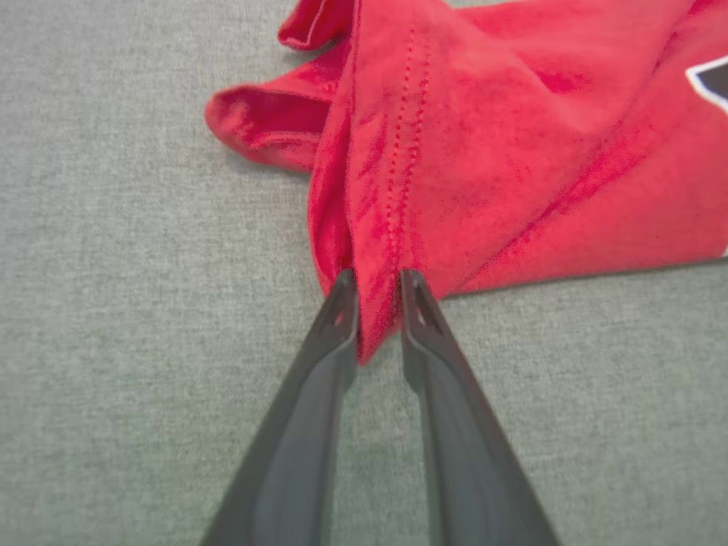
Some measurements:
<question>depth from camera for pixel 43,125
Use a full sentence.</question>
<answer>In this image, the depth of pixel 43,125 is roughly 123 mm.</answer>
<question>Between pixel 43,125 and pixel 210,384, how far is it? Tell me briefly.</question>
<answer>distance from pixel 210,384 to pixel 43,125 is roughly 108 mm</answer>
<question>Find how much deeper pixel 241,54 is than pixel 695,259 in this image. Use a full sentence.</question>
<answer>Along the optical axis, pixel 241,54 lies beyond pixel 695,259 by 21 mm.</answer>
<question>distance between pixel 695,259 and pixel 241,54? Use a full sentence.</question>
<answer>The actual distance between pixel 695,259 and pixel 241,54 is close to 179 mm.</answer>
